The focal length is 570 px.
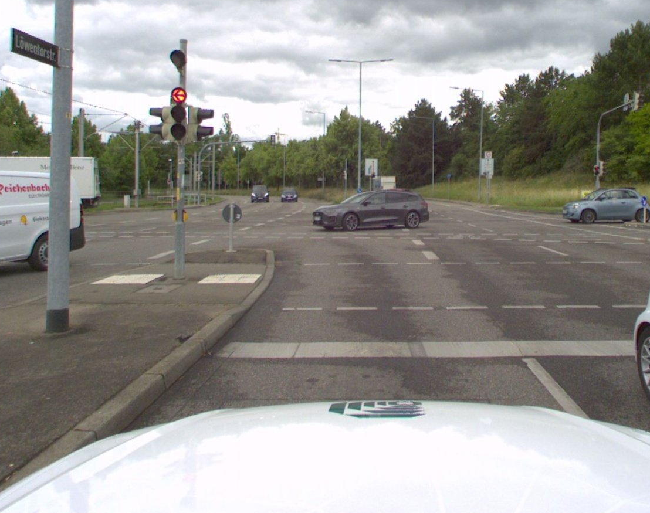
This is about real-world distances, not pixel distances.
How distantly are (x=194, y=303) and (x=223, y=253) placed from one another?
5094mm

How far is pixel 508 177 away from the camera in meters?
74.3

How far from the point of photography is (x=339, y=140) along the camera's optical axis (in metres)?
63.5

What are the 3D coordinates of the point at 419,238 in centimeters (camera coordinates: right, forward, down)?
(283, 1663, -55)

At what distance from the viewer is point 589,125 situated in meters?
52.9

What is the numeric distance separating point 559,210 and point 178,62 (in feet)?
99.6

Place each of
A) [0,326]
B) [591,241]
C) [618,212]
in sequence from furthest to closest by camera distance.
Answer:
[618,212]
[591,241]
[0,326]

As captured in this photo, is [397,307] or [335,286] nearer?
[397,307]

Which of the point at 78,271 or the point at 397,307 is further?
the point at 78,271

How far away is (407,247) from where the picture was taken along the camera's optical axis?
14.1 m

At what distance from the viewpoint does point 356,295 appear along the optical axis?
8.13m

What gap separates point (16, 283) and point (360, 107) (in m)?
35.9

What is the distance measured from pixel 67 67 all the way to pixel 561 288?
6.88m

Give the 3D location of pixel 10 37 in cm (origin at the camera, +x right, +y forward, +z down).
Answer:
(-270, 496, -188)

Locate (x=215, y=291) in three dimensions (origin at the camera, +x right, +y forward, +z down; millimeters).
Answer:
(-1546, 8482, 455)

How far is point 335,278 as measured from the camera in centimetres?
958

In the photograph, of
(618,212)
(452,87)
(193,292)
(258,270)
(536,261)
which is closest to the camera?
(193,292)

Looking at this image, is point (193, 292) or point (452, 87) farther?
point (452, 87)

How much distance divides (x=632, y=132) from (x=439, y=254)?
144 feet

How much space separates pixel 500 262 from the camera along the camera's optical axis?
1128 cm

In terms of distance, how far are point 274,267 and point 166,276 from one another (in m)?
2.05

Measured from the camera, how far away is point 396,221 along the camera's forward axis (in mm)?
21201

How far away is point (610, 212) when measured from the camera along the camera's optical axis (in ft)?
75.7
